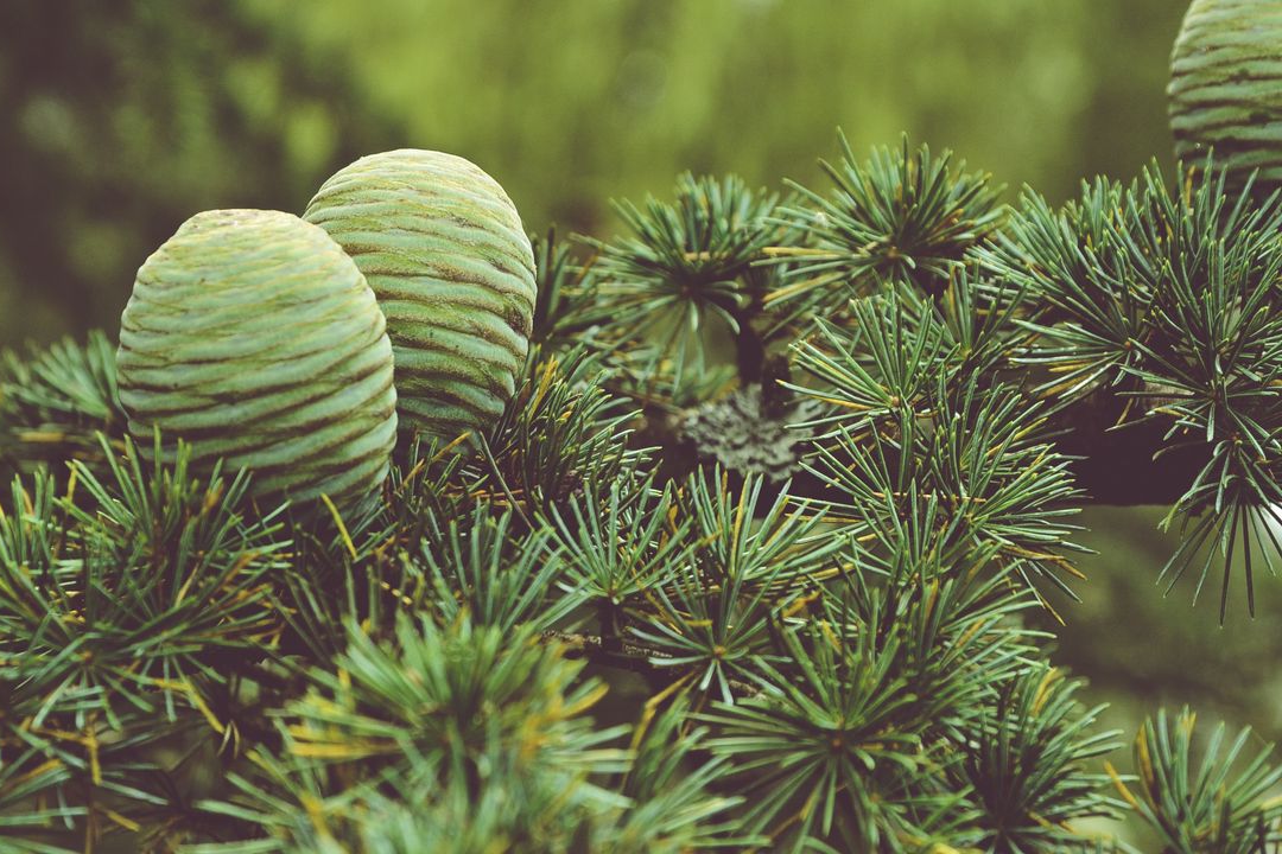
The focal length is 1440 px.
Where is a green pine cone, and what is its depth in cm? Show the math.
Pixel: (260, 356)
Edges: (163, 247), (375, 484)
Size in pixels = √((375 - 163)² + (484 - 247)²) = 318 px
True size ≈ 7.0 cm
Distance = focal length × true size / size in pixels = 1440 × 7.0 / 318 = 31.7 cm
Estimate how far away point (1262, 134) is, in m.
0.39
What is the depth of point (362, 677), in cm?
27.3
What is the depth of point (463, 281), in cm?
34.4
